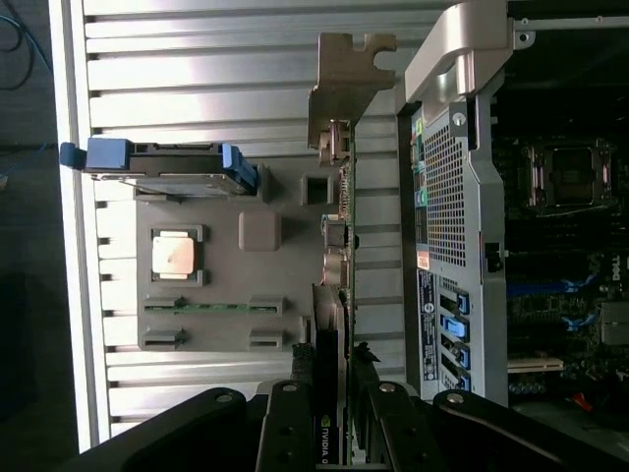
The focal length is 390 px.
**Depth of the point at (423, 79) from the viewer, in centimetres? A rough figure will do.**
The point at (423, 79) has a depth from the camera of 31 centimetres.

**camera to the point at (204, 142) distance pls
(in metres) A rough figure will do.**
In this image, the depth of the point at (204, 142) is roughly 0.42 metres.

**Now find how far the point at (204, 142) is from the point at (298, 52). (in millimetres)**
Measured point to point, the point at (298, 52) and the point at (204, 142) are 140 millimetres apart.

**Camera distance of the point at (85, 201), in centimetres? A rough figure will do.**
From where the picture was taken, the point at (85, 201) is about 42 centimetres away.

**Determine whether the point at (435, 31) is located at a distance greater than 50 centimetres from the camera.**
No

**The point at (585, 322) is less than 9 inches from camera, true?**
No

